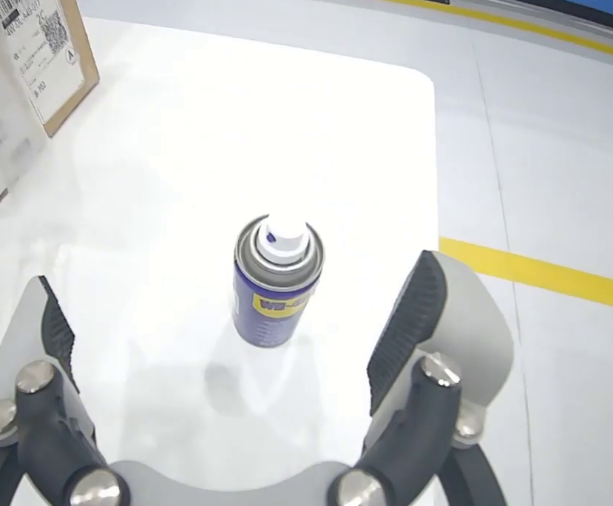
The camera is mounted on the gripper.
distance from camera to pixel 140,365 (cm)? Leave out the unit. 22.4
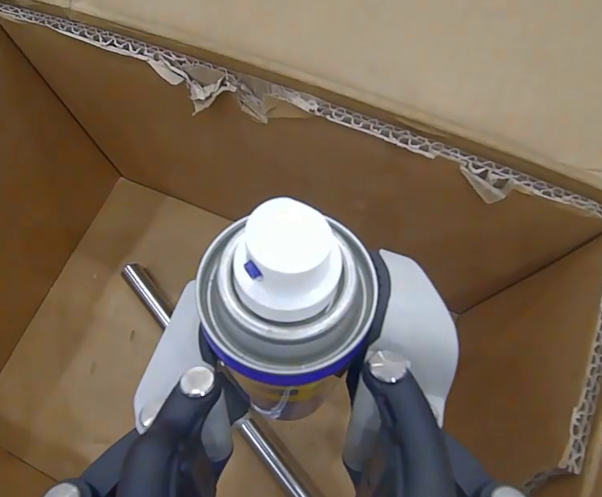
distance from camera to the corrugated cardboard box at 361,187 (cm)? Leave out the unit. 18.7
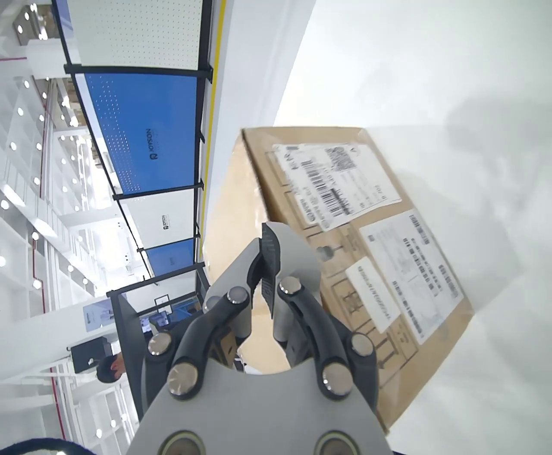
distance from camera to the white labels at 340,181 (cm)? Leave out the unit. 19.2
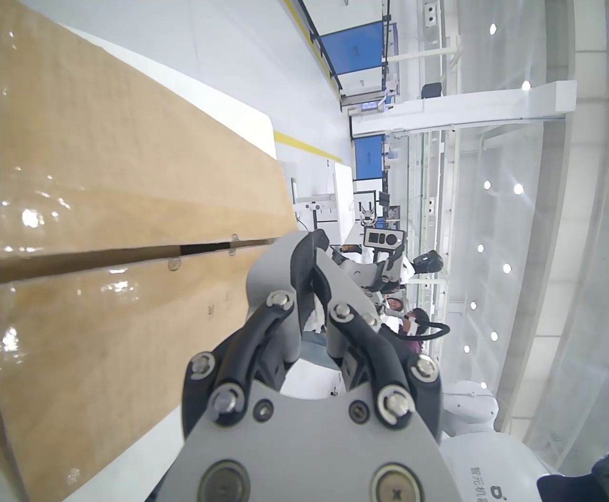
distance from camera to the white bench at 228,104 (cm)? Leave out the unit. 46.8
